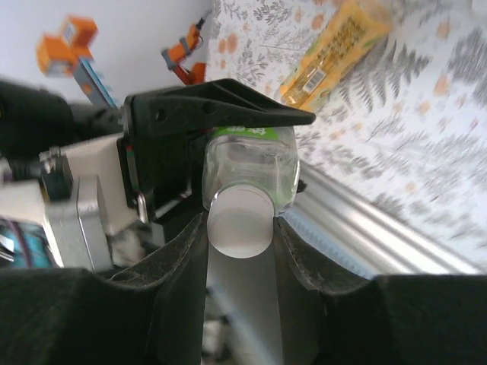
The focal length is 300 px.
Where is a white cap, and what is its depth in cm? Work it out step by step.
Pixel: (240, 226)
Endpoints: (238, 258), (242, 185)
Size in the image = √((242 - 238)² + (258 - 185)²) = 73 px
True size ≈ 3.6 cm
Distance = focal length × true size / size in the image = 300 × 3.6 / 73 = 14.8 cm
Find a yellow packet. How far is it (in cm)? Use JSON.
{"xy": [361, 22], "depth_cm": 33.2}
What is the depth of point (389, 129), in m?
0.379
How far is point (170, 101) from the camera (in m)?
0.172
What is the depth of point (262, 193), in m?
0.145
